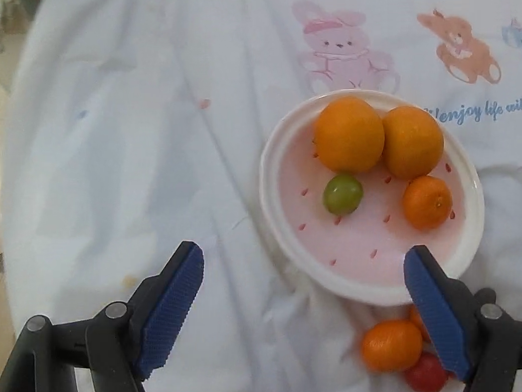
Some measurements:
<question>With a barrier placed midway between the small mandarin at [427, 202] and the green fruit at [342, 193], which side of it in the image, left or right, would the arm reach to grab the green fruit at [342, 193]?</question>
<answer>left</answer>
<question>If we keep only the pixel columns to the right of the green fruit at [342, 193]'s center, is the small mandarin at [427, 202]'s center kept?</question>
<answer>yes</answer>
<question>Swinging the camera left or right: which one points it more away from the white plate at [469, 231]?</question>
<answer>left</answer>
